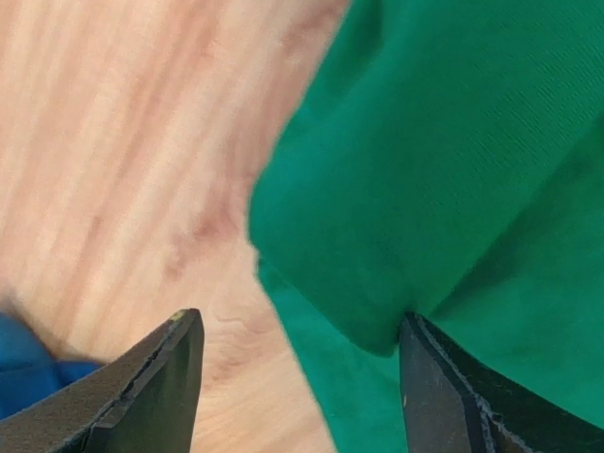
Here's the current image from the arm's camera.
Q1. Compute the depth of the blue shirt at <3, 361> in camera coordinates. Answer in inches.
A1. 10.8 in

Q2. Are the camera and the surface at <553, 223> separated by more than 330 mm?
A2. no

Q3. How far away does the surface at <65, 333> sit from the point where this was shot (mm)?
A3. 280 mm

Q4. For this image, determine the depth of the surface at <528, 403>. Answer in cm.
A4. 9.2 cm

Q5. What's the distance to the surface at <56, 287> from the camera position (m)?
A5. 0.274 m

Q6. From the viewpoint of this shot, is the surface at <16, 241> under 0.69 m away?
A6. yes

